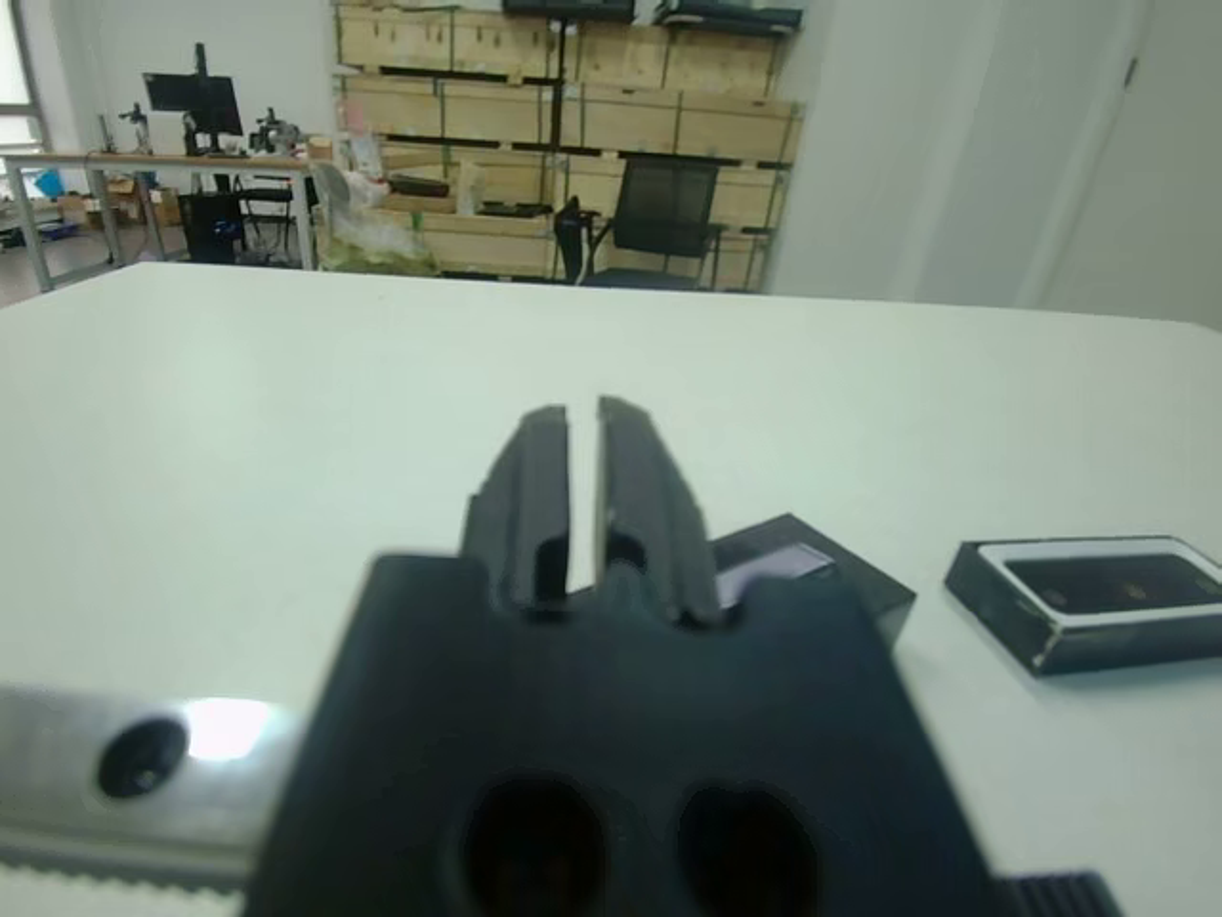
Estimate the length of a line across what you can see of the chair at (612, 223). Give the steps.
Physical size ≈ 66.4 cm
Edge pixels: (554, 223), (709, 223)
Size in pixels = 709 - 554 = 155 px
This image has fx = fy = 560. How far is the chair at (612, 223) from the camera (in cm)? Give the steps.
Depth = focal length * physical size / size in pixels = 560 * 66.4 / 155 = 239.9 cm
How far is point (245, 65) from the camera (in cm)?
301.7
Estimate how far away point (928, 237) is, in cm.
257.3
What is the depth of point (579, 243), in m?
2.45
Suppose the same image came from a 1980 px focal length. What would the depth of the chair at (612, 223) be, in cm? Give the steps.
Depth = focal length * physical size / size in pixels = 1980 * 66.4 / 155 = 848.2 cm
